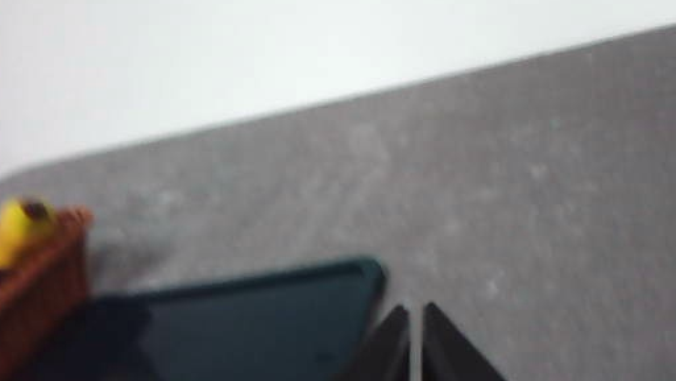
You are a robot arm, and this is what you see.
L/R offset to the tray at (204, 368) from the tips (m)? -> Left 0.129 m
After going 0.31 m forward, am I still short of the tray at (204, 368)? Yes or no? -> No
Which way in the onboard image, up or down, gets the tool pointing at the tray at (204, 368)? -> Down
